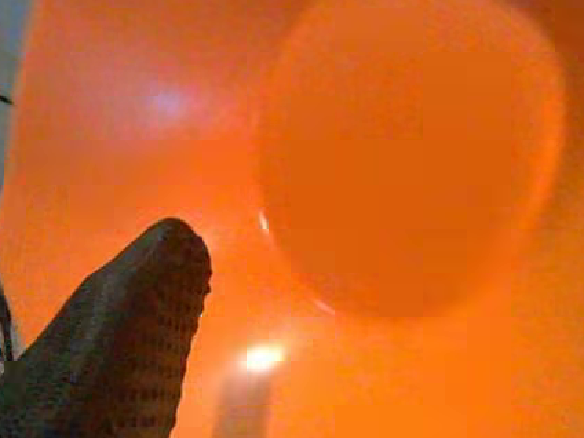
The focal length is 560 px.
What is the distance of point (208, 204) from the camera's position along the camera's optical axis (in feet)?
0.609

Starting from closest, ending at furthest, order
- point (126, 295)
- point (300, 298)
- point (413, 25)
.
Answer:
point (126, 295)
point (413, 25)
point (300, 298)

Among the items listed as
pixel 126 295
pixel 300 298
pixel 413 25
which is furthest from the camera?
pixel 300 298

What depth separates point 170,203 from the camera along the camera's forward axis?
189 millimetres

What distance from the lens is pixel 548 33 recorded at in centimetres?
10.6

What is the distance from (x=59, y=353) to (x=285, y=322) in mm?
95

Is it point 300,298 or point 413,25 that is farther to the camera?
point 300,298

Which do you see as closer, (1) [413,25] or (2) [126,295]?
(2) [126,295]

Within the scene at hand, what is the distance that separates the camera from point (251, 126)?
17.8 centimetres

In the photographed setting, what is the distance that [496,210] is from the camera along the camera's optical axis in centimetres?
12.1

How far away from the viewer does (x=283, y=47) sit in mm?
166

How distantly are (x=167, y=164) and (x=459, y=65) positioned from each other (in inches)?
4.06

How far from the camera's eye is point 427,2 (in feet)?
0.431

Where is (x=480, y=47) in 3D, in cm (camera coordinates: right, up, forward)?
(4.3, 3.9, 12.2)

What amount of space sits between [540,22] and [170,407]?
0.098m

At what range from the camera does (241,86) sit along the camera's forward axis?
17.6cm

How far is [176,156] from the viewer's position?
0.188 m

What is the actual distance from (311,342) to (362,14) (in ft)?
0.288

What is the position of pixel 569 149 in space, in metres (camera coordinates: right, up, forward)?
(0.055, 0.014, 0.106)

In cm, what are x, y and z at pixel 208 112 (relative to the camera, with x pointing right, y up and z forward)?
(-2.7, 3.4, 18.1)

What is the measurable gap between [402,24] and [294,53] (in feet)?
0.128

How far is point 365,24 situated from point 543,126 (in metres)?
0.055
